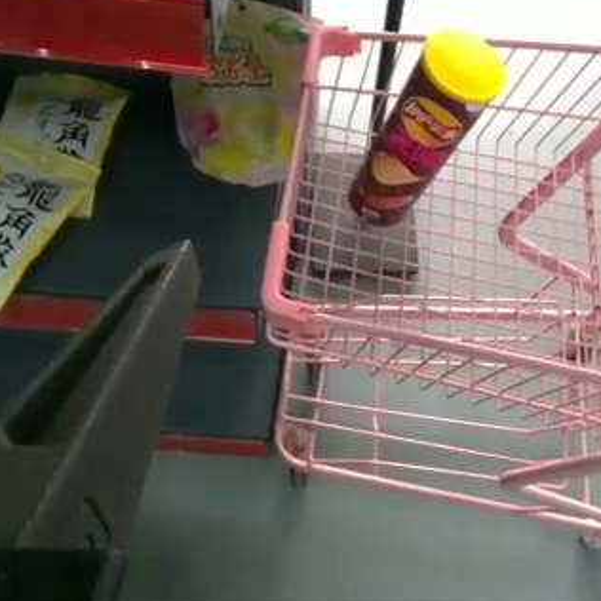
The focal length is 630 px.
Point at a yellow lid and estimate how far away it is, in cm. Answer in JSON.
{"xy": [461, 59], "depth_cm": 47.6}
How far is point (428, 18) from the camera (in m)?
1.719
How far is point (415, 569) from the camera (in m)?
1.084
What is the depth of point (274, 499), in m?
1.089
